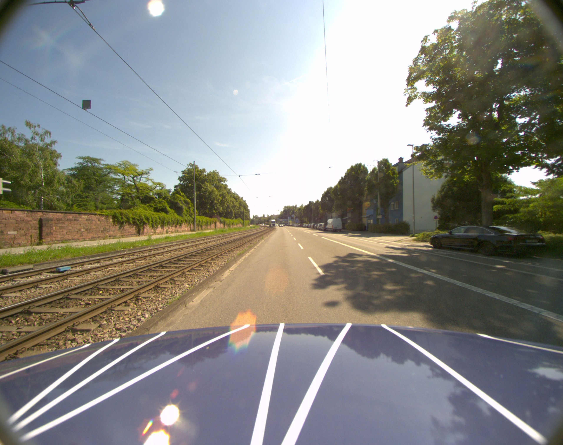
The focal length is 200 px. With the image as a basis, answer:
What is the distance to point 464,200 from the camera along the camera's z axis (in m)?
17.2

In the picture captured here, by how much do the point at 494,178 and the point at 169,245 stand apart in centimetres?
2375

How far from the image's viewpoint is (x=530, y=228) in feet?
43.1

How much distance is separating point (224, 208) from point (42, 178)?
3790cm

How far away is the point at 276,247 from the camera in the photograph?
13.7 m

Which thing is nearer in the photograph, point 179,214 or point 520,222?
point 520,222

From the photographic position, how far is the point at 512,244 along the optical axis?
862cm

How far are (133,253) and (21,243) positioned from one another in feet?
19.6

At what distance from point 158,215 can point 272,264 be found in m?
20.4

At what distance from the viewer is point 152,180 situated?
1511 inches

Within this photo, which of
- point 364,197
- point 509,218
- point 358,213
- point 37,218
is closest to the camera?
point 37,218

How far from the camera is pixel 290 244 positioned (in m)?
15.7

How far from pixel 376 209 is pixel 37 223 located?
3750 centimetres

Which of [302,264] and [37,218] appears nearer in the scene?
[302,264]

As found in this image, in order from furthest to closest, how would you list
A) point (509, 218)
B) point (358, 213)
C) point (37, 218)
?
point (358, 213)
point (509, 218)
point (37, 218)

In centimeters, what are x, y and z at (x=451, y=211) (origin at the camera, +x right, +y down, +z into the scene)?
(1576, -127, 1849)

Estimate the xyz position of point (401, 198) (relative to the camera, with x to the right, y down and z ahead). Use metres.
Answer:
(17.96, -3.95, 29.97)

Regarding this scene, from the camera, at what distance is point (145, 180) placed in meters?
37.1

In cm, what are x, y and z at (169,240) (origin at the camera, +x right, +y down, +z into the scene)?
(-916, 128, 1598)

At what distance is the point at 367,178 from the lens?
101ft

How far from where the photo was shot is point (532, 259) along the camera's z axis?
29.9ft

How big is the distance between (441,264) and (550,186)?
12.6m

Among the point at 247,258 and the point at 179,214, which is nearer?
the point at 247,258
